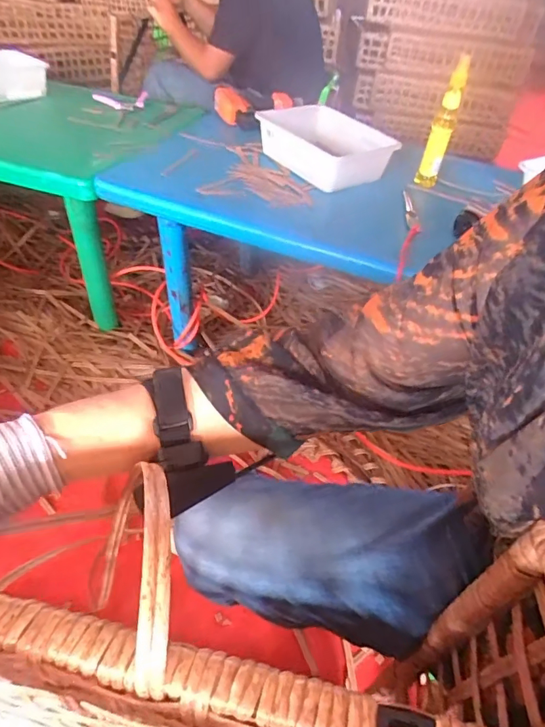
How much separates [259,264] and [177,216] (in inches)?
30.44

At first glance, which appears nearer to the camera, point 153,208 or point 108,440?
point 108,440

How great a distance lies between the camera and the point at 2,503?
27.8 cm

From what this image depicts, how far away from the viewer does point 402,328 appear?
303mm

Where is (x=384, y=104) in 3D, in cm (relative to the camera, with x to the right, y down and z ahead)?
(52.9, -122.4, 209.6)

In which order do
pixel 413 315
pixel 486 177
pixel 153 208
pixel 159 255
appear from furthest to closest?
pixel 159 255 → pixel 486 177 → pixel 153 208 → pixel 413 315

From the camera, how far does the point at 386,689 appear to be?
0.511 meters

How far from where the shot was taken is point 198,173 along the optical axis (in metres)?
0.914

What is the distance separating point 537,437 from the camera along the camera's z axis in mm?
231

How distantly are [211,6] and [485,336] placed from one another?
1.932 metres

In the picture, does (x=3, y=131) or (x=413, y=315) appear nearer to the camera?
(x=413, y=315)

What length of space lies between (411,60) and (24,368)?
2020 mm

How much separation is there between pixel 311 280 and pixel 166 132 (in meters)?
0.666

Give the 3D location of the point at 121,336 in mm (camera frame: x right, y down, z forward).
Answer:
(-422, -74, 1235)

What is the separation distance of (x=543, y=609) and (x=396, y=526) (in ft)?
0.495

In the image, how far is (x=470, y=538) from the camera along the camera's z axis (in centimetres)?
40.6

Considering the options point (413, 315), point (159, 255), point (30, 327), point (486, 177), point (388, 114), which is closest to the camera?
point (413, 315)

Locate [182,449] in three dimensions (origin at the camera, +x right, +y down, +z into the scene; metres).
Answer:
(-0.064, 0.062, 0.319)

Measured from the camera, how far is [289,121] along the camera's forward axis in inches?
37.98

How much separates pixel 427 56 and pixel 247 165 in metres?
1.531

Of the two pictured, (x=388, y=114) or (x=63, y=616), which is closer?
(x=63, y=616)

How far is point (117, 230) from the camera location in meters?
1.580

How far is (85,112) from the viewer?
1147 mm
